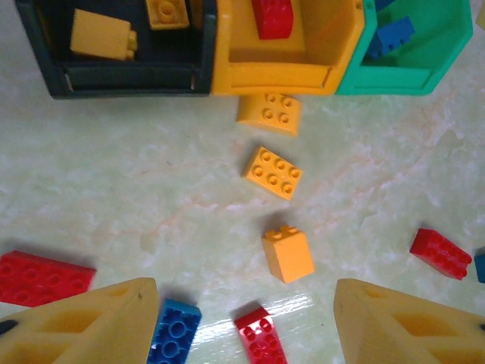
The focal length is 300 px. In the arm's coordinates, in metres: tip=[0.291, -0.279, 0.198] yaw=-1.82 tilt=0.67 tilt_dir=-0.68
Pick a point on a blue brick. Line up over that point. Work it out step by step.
Blue brick: at (175, 330)
Where the gripper would land: (184, 231)
Gap right in the picture ≈ -0.006 m
Gap up in the picture ≈ -0.080 m
Picture right, in the arm's axes = (cos(yaw), sin(yaw)) = (cos(-1.82), sin(-1.82)) = (-0.247, -0.969)
Picture up, in the arm's axes = (-sin(yaw), cos(yaw)) = (0.969, -0.247)
Move = gap right * picture right + gap up * picture up = -0.006 * (-0.247, -0.969) + (-0.080) * (0.969, -0.247) = (-0.076, 0.026) m
New position = tip + move = (0.291, -0.279) + (-0.076, 0.026) = (0.215, -0.253) m
Length of the move = sqrt((-0.076)^2 + 0.026^2) = 0.080 m
Already lined up (within 0.02 m)? 0.080 >= 0.02, so no
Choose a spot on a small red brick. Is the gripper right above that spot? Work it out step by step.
Small red brick: at (261, 337)
Where the gripper would land: (184, 231)
Gap right in the picture ≈ 0.071 m
Gap up in the picture ≈ -0.096 m
Picture right, in the arm's axes = (cos(yaw), sin(yaw)) = (cos(-1.82), sin(-1.82)) = (-0.247, -0.969)
Picture up, in the arm's axes = (-sin(yaw), cos(yaw)) = (0.969, -0.247)
Move = gap right * picture right + gap up * picture up = 0.071 * (-0.247, -0.969) + (-0.096) * (0.969, -0.247) = (-0.111, -0.045) m
New position = tip + move = (0.291, -0.279) + (-0.111, -0.045) = (0.180, -0.324) m
Length of the move = sqrt((-0.111)^2 + (-0.045)^2) = 0.120 m
Lined up (within 0.02 m)? 0.120 >= 0.02, so no
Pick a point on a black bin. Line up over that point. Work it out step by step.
Black bin: at (129, 80)
Where the gripper would land: (184, 231)
Gap right in the picture ≈ -0.048 m
Gap up in the picture ≈ 0.118 m
Picture right, in the arm's axes = (cos(yaw), sin(yaw)) = (cos(-1.82), sin(-1.82)) = (-0.247, -0.969)
Picture up, in the arm's axes = (-sin(yaw), cos(yaw)) = (0.969, -0.247)
Move = gap right * picture right + gap up * picture up = -0.048 * (-0.247, -0.969) + 0.118 * (0.969, -0.247) = (0.126, 0.017) m
New position = tip + move = (0.291, -0.279) + (0.126, 0.017) = (0.417, -0.262) m
Length of the move = sqrt(0.126^2 + 0.017^2) = 0.127 m
Already lined up (within 0.02 m)? 0.127 >= 0.02, so no
